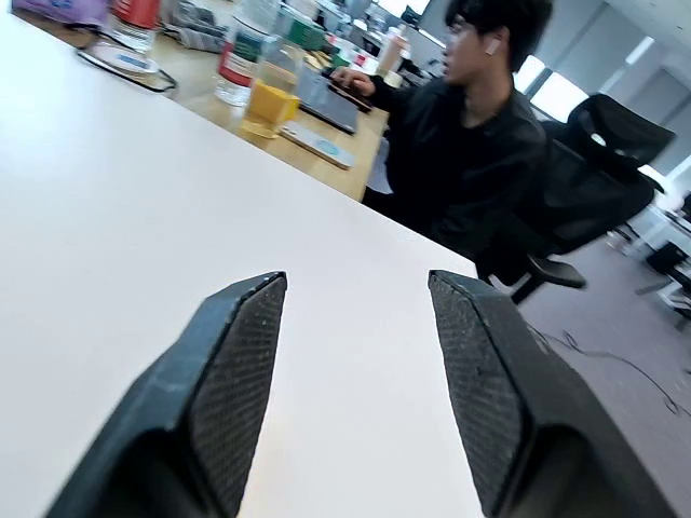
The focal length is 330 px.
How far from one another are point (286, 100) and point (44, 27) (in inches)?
14.49

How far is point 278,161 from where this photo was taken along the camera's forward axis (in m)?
0.49

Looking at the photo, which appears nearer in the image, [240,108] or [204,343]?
[204,343]

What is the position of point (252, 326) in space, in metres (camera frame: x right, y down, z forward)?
(-0.024, 0.014, 0.075)

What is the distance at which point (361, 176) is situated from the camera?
2.110ft

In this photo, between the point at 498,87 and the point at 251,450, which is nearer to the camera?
the point at 251,450

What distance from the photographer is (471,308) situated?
0.232ft

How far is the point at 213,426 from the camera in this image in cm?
5.8

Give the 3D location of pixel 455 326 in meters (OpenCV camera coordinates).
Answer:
(0.025, 0.015, 0.082)

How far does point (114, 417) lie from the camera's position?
0.171 feet

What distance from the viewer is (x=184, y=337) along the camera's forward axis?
0.207ft

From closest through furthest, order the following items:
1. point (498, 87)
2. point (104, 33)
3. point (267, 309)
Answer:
point (267, 309), point (104, 33), point (498, 87)

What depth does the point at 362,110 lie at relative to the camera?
38.82 inches

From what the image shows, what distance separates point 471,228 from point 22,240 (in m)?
0.87

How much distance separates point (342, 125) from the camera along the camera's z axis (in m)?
0.80

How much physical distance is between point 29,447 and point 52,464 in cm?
1.4

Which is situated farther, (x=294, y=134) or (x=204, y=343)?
(x=294, y=134)

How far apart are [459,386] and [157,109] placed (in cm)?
51.3

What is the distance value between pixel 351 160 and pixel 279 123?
0.548ft

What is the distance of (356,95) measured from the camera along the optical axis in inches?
40.11

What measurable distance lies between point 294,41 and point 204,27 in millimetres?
420

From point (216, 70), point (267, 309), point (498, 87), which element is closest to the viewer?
point (267, 309)

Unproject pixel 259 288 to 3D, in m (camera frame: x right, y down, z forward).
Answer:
(-0.024, 0.006, 0.083)
